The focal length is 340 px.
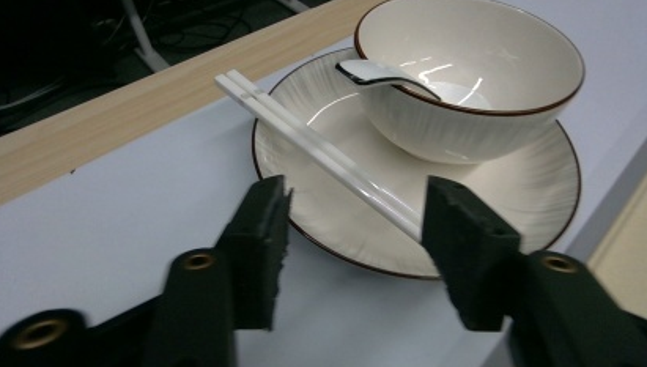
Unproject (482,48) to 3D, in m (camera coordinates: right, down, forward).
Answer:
(0.099, -0.085, 0.211)

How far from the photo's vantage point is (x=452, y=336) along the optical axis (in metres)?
0.162

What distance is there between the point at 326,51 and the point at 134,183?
19.2cm

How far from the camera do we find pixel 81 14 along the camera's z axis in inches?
43.42

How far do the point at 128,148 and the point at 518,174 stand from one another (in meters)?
0.250

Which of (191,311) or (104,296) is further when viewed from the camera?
(104,296)

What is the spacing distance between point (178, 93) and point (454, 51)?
224 millimetres

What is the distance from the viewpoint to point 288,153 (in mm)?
210

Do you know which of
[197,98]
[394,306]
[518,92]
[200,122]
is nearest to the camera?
[394,306]

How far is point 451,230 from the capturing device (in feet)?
0.275

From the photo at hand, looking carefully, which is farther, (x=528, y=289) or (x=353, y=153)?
(x=353, y=153)

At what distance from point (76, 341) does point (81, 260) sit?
158 mm

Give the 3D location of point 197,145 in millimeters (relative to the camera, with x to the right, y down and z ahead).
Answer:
(-85, -25, 230)

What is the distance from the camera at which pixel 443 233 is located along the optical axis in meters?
0.088

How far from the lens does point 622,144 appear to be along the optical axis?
0.239 m

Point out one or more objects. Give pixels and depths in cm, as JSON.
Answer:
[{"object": "white chopsticks", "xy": [321, 150], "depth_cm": 17.8}]

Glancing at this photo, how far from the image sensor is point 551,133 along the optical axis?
20.3 centimetres

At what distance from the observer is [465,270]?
0.254ft
